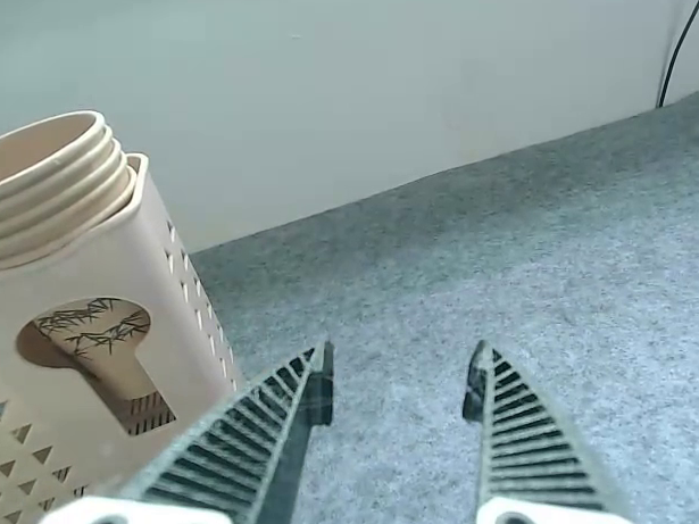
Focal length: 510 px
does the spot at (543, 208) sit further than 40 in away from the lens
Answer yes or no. No.
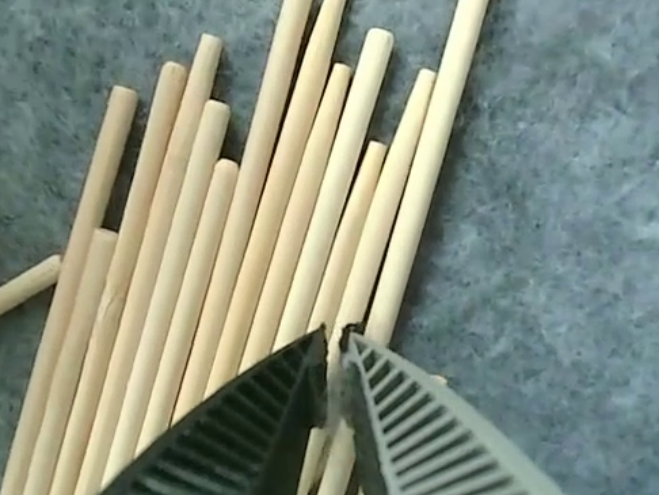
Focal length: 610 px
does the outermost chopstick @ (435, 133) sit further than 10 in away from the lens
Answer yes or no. No.
